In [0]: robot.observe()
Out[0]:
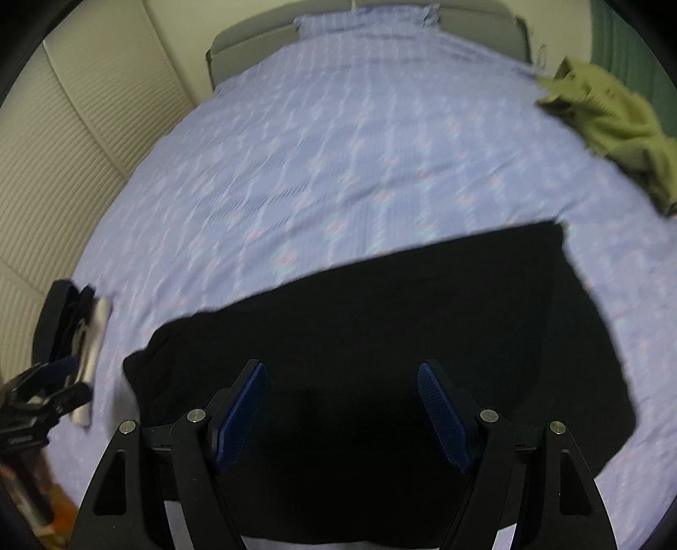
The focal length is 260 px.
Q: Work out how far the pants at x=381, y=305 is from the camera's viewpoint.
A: approximately 227 mm
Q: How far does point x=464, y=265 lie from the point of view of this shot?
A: approximately 225 mm
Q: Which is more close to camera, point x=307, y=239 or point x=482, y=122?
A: point x=307, y=239
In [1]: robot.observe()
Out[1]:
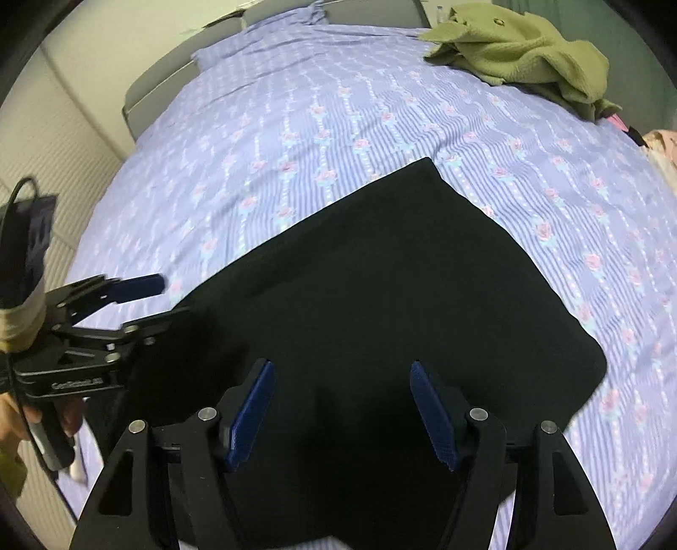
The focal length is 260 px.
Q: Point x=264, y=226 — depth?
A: approximately 264 mm
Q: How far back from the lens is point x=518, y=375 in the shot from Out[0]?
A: approximately 170 mm
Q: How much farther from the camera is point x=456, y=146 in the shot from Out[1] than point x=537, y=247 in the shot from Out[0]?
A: 39 mm
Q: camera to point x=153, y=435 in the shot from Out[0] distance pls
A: approximately 60 mm
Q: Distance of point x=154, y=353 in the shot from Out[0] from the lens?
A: approximately 245 mm
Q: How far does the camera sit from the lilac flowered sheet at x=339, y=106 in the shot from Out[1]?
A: approximately 349 mm
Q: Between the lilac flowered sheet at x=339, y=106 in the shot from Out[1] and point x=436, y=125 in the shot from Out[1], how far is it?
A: approximately 167 mm
